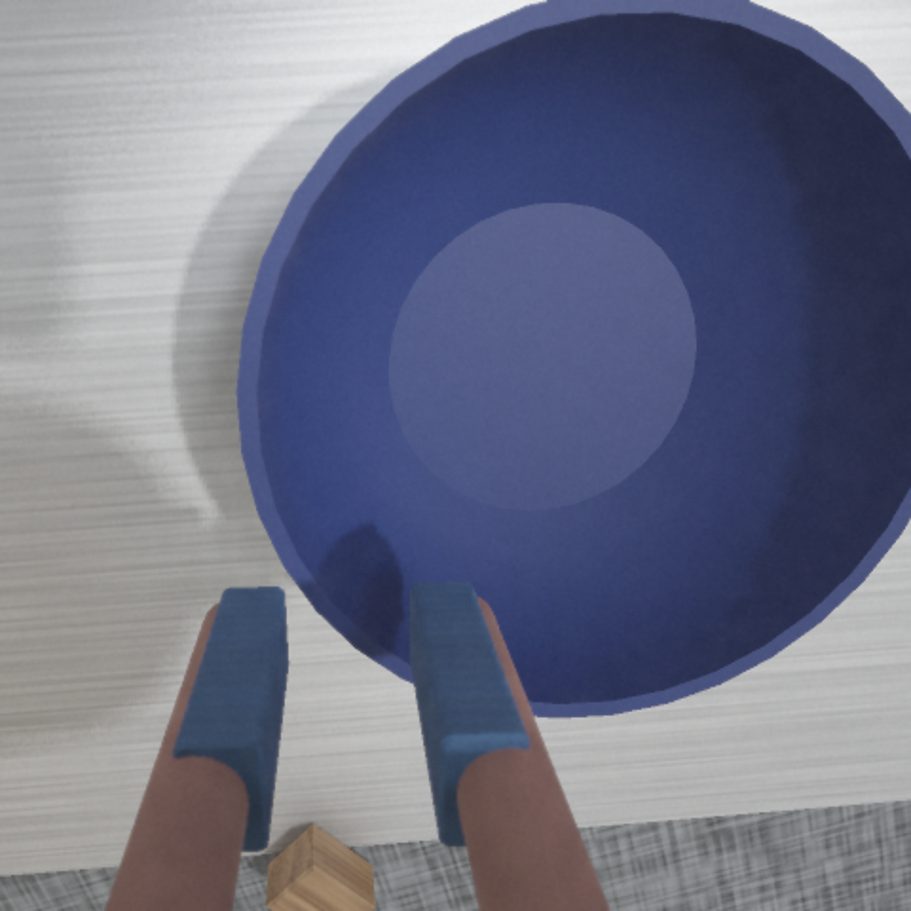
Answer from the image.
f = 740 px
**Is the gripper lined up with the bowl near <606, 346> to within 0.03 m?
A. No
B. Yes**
A

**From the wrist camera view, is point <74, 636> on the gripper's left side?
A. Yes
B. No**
A

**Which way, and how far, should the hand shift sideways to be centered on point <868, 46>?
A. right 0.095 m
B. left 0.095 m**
A

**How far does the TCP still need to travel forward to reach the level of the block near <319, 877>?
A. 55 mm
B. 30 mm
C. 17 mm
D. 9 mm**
B

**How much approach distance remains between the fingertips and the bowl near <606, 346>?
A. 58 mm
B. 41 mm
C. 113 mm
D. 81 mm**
B

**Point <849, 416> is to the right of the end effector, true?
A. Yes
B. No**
A

